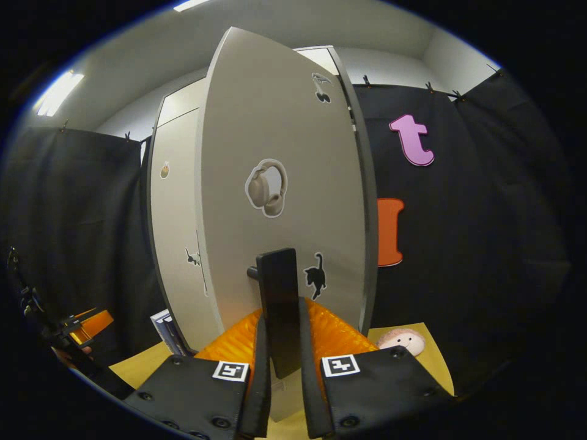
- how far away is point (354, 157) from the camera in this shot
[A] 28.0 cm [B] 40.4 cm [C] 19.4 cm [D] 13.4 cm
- [A] 28.0 cm
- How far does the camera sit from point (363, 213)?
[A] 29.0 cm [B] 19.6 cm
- [A] 29.0 cm
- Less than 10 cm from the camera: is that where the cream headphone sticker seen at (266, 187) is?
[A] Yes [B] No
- [B] No
